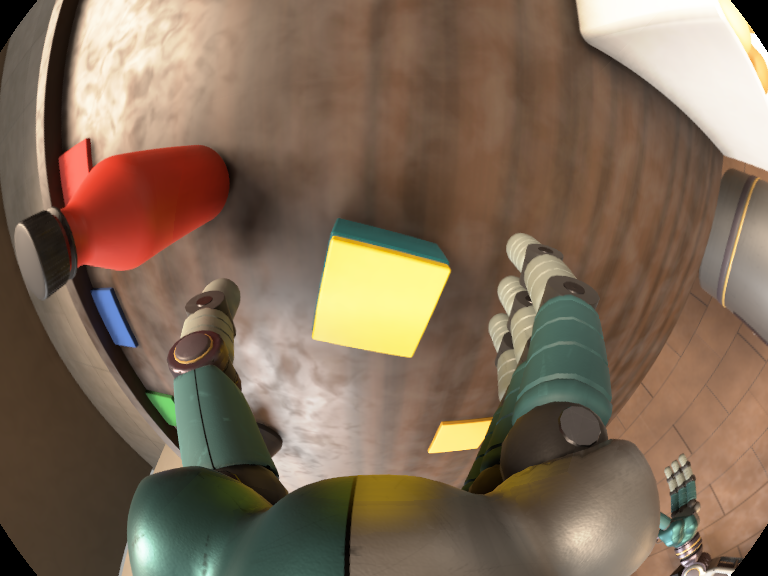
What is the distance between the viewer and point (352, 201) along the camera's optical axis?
0.20 m

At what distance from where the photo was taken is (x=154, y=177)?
98mm

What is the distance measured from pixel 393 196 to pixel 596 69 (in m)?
0.24

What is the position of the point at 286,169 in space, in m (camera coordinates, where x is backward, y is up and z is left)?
(-0.184, 0.090, 0.074)

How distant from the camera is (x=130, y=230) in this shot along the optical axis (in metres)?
0.09

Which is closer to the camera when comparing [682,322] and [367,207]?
[367,207]

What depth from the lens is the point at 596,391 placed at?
54 millimetres

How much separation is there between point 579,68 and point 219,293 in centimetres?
35.7

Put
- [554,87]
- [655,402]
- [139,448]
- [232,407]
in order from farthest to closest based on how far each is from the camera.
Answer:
[139,448] > [655,402] > [554,87] > [232,407]

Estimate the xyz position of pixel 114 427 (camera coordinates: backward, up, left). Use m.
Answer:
(-1.988, -1.876, 3.624)

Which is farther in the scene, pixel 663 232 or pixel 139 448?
pixel 139 448

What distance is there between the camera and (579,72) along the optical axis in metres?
0.14

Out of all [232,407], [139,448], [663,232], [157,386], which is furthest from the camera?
[139,448]

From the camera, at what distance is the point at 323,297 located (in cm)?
18.2

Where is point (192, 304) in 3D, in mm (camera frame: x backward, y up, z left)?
(-152, -11, 130)

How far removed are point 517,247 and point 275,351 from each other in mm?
249

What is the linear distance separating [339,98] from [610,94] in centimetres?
26.0

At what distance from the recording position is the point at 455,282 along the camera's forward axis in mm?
240

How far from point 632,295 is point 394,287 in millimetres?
353

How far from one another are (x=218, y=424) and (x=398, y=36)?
0.25 metres

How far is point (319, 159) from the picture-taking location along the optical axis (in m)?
0.18

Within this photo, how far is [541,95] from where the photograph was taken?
160mm

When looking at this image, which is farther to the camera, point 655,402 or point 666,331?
point 655,402
